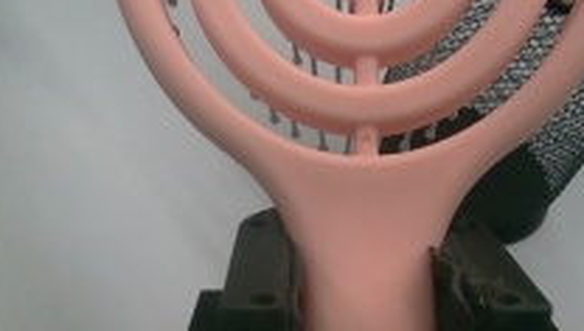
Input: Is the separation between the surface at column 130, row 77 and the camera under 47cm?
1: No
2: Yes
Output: 2
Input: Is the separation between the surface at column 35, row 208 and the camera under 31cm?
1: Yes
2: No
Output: 1
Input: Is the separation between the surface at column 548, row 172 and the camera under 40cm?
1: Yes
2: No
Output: 1
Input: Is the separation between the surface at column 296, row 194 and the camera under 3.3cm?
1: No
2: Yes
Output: 1
